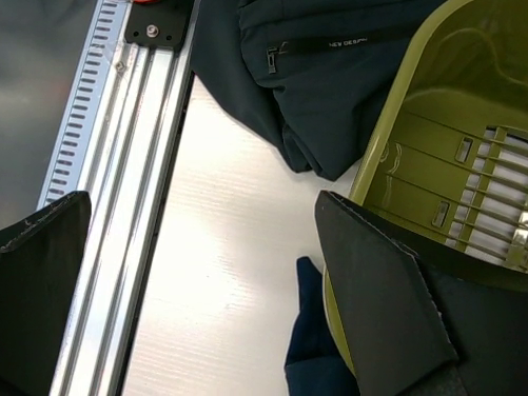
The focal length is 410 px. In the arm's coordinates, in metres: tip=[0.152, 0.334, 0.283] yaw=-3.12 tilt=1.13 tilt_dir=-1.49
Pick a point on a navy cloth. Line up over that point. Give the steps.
Navy cloth: at (315, 370)
Where the gripper would land: (243, 236)
Gap right in the image ≈ 0.056 m
Gap up in the image ≈ -0.106 m
Image right, in the arm's axes = (cos(yaw), sin(yaw)) = (cos(-3.12), sin(-3.12)) = (-1.000, -0.022)
Image up, in the arm's axes = (-sin(yaw), cos(yaw)) = (0.022, -1.000)
Move = gap right × image right + gap up × image up = 0.056 × (-1.000, -0.022) + (-0.106) × (0.022, -1.000) = (-0.058, 0.105) m
Target = tip + move = (0.152, 0.334) + (-0.058, 0.105) = (0.094, 0.439) m
Length of the move = √((-0.058)² + 0.105²) = 0.120 m
Already lined up (within 0.02 m)? 0.120 ≥ 0.02, so no
